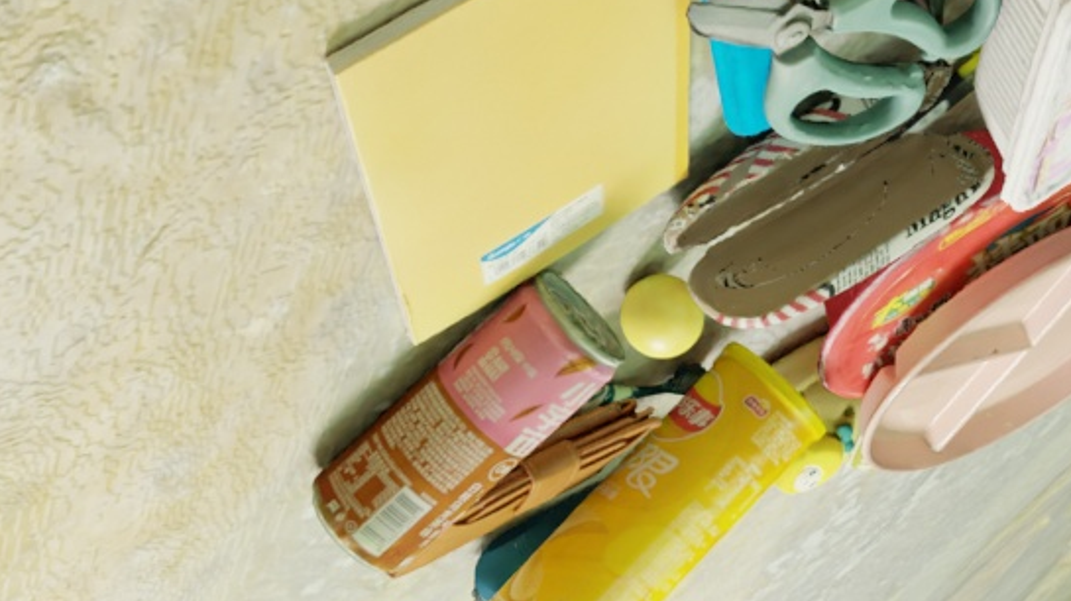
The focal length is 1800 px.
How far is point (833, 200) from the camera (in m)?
0.798
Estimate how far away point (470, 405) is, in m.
0.771
